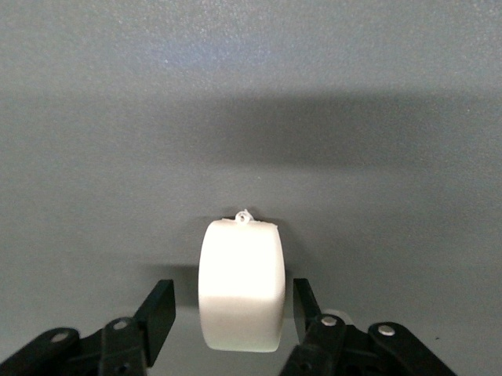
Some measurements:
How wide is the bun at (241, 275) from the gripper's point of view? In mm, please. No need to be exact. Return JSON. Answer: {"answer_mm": 39}
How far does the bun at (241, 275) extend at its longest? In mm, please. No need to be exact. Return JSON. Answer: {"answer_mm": 65}
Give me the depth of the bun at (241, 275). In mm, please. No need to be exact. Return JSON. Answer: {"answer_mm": 131}
